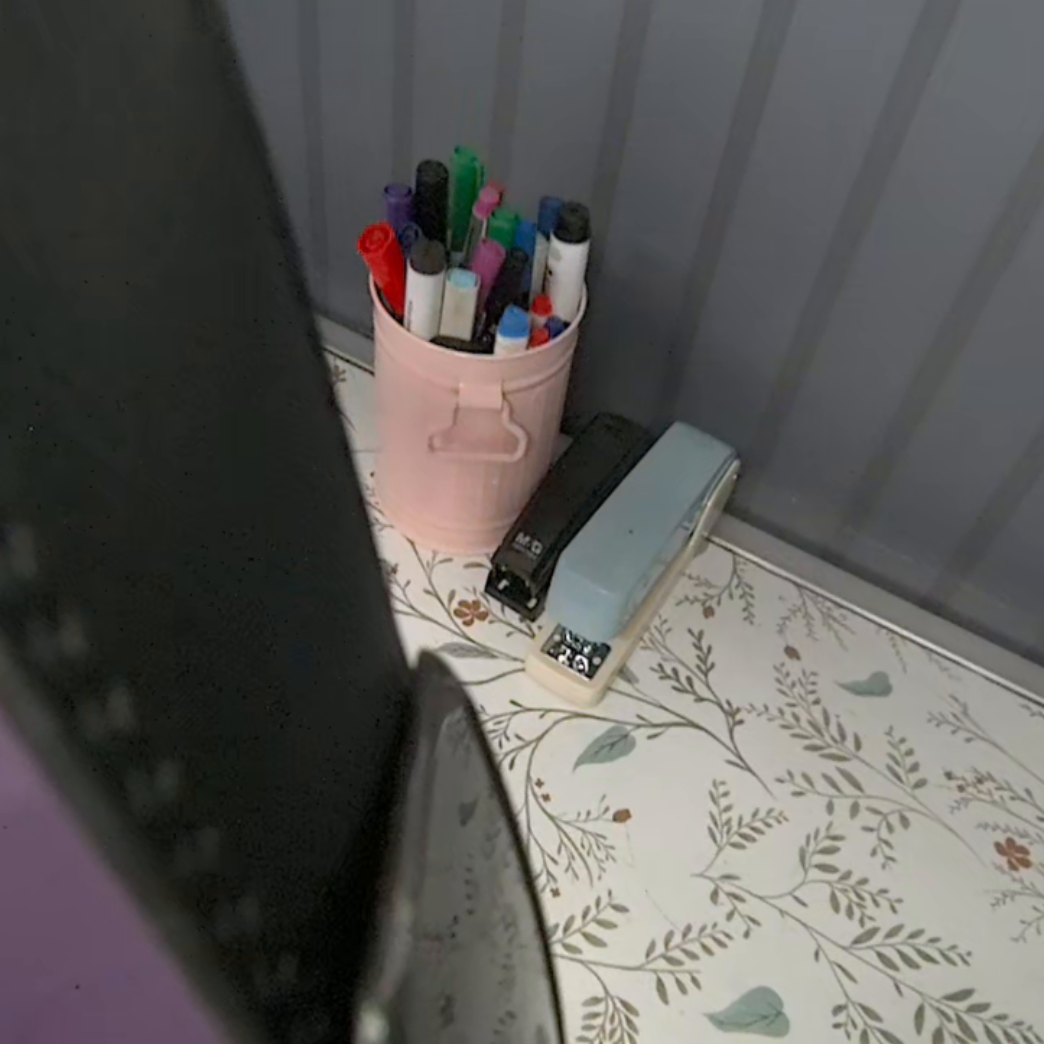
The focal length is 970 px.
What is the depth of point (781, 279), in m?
0.44
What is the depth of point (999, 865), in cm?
41.7
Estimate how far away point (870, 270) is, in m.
0.42
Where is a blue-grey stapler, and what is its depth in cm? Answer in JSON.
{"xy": [624, 559], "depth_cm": 40.8}
